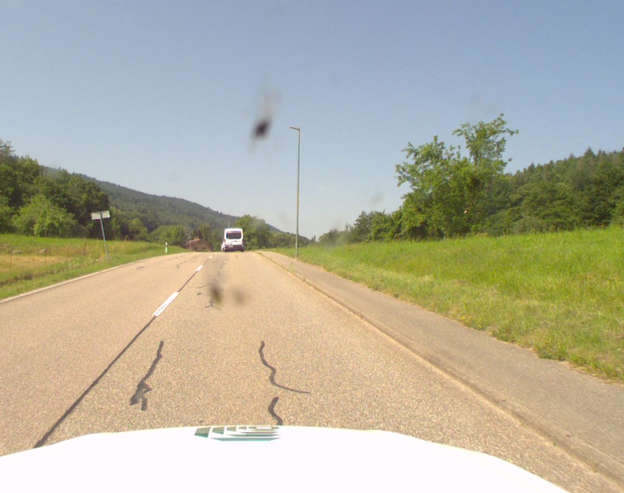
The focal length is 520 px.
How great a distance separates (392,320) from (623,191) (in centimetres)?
8404

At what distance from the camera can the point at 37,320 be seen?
8.47 metres

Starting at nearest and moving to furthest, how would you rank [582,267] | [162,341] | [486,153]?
[162,341] → [582,267] → [486,153]

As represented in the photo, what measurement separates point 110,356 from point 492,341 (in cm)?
498

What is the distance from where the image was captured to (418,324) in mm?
8535

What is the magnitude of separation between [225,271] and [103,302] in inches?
384

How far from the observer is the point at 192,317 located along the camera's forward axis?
9252mm

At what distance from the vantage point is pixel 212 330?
26.4ft

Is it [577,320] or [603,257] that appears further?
[603,257]

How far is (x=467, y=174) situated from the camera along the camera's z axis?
26.5 metres

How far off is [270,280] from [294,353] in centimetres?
1023

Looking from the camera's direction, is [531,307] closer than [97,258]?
Yes

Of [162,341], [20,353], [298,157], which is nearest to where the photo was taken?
[20,353]

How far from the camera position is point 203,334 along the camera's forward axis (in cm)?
766

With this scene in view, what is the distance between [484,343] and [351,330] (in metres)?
1.97

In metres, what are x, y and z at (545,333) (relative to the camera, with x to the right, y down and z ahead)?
(2.83, 1.06, 7.10)

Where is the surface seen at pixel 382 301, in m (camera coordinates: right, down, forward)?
(1.37, 1.14, 11.52)

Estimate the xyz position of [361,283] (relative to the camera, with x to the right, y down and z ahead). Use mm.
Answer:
(1276, 1031, 15479)

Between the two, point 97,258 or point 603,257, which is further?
point 97,258

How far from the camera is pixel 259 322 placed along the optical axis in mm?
8946

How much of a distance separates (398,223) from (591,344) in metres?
49.7

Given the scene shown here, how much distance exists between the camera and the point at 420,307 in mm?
10703

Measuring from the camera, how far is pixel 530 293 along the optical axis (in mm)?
9176
